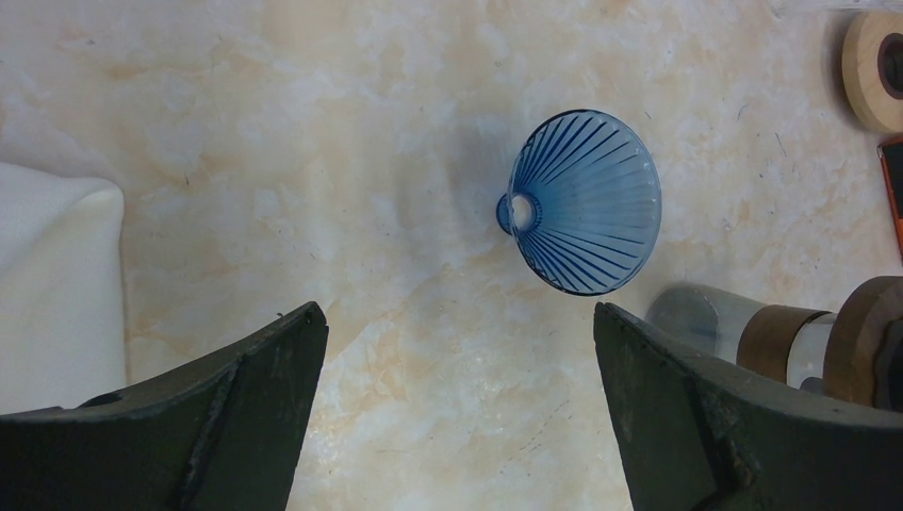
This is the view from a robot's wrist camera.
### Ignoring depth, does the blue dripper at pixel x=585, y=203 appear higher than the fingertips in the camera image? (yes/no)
yes

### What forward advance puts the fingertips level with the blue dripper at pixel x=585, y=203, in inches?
5 inches

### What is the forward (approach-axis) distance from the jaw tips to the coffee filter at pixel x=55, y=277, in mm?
41 millimeters

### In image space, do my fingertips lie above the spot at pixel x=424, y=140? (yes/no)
no

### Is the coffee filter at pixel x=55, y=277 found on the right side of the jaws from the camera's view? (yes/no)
no

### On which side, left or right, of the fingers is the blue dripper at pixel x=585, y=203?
right

